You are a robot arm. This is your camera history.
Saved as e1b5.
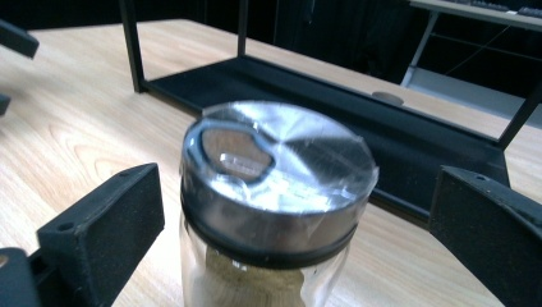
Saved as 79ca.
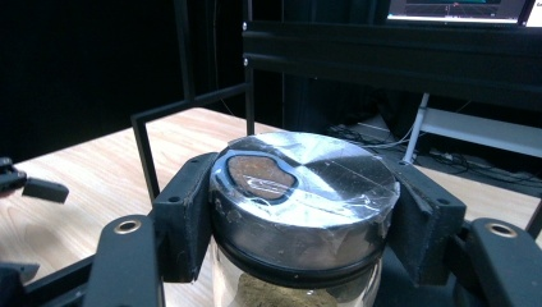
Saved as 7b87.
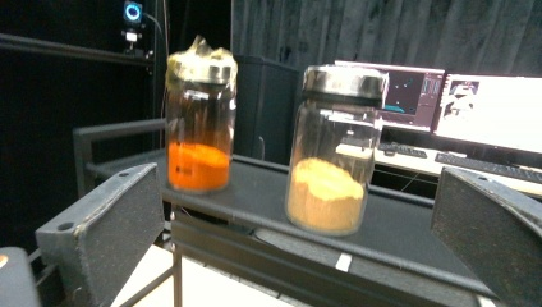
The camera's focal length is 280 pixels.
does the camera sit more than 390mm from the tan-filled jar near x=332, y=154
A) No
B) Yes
A)
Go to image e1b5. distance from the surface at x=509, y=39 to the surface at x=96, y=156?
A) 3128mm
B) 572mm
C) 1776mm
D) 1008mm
C)
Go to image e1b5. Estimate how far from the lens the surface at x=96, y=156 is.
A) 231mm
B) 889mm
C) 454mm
A)
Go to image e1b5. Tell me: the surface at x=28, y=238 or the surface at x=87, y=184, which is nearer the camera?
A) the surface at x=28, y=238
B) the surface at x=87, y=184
A)
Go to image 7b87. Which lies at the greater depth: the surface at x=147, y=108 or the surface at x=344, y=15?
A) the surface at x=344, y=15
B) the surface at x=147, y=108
A)
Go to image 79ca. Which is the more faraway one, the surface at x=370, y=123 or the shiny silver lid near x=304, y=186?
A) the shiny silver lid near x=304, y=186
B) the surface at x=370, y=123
B)
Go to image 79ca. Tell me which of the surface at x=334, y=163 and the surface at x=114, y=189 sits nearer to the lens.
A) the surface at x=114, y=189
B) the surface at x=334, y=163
B)
